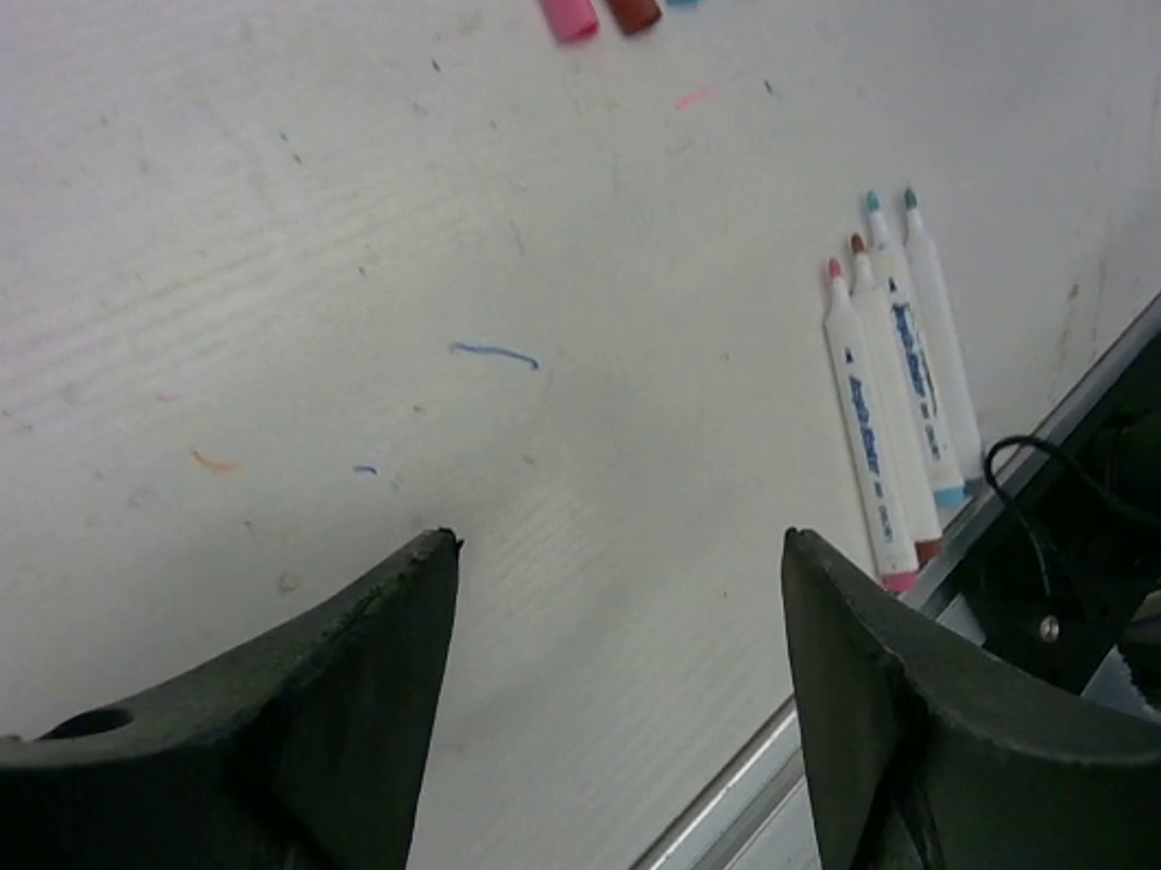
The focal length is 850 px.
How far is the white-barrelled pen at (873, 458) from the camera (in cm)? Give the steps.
True size ≈ 11.0 cm
Opposite edges: (830, 260), (900, 582)
Apparent size = sqrt((900 - 830)^2 + (582 - 260)^2) = 330 px
Depth = focal length * true size / apparent size = 850 * 11.0 / 330 = 28.3 cm
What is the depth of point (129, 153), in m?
0.186
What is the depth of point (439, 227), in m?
0.220
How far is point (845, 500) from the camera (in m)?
0.281
